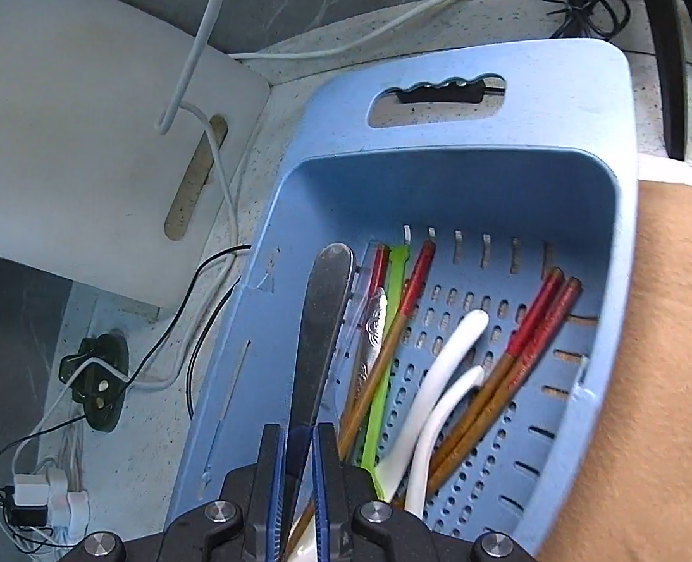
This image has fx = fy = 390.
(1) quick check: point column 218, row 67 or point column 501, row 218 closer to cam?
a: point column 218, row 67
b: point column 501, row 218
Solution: b
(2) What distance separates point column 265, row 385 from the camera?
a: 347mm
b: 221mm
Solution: b
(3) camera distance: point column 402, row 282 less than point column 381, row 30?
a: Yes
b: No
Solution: a
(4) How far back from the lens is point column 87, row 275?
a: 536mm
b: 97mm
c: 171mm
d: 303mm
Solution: d
